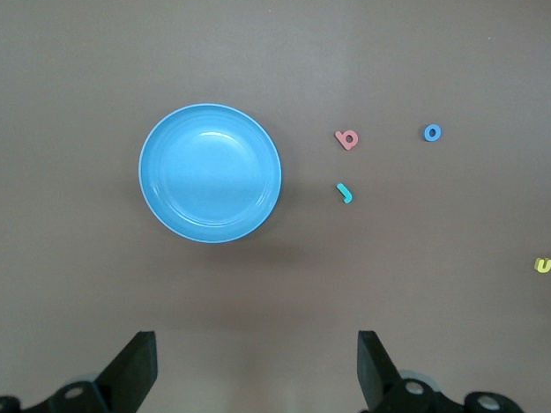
depth at the point at 406,167:
515 millimeters
the point at 370,403 depth:
123 millimeters
distance the point at 408,170 to the point at 333,98:
159 millimeters
the point at 28,38 distance from viewpoint:
450 millimeters
line length the point at 406,167 to the point at 370,403:
445 millimeters
